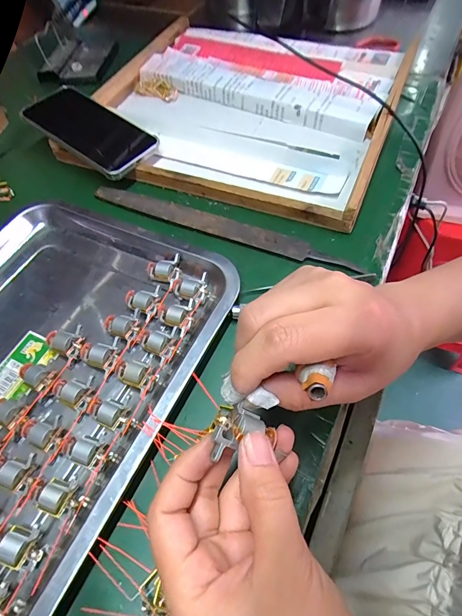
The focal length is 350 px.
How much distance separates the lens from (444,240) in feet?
2.534

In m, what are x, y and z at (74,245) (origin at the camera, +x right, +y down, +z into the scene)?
(-0.161, -0.064, 0.360)

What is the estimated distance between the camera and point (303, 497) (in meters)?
0.226

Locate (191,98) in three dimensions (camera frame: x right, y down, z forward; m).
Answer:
(-0.055, -0.294, 0.494)

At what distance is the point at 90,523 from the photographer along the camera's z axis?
8.35 inches

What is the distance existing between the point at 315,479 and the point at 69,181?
0.411 m

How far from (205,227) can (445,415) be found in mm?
1010

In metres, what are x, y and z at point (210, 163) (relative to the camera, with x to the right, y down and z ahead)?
(-0.026, -0.181, 0.440)

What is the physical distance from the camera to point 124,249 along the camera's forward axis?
0.349 meters

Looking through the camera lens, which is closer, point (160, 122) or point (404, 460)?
point (404, 460)

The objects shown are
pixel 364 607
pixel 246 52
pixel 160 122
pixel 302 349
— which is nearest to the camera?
pixel 302 349

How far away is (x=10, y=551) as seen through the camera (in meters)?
0.210

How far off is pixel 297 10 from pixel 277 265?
0.485 m

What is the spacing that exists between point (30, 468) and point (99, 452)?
0.046 meters

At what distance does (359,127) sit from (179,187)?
222 mm

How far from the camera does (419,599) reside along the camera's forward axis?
0.279 m

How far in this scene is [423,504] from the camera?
33.4 centimetres

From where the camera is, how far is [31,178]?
1.401 ft

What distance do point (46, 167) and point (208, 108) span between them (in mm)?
224

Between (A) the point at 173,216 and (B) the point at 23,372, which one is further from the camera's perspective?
(A) the point at 173,216

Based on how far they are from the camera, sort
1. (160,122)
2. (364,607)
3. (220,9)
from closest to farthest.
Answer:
(364,607) → (160,122) → (220,9)

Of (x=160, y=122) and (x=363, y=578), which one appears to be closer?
(x=363, y=578)

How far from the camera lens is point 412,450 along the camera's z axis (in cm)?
37.7
